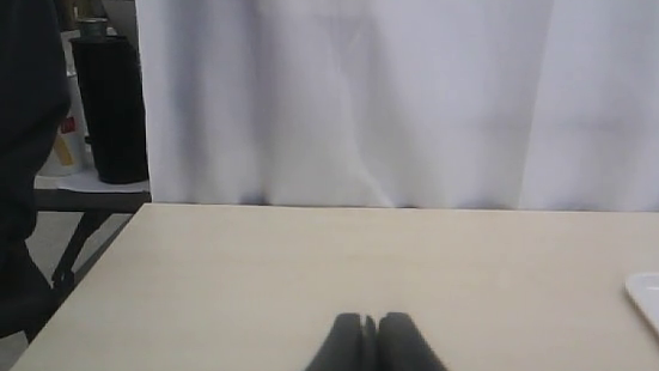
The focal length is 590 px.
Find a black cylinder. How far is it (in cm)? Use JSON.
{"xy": [104, 60], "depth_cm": 75.3}
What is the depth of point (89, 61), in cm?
75.4
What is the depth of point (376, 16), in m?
0.589
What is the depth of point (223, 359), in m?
0.444
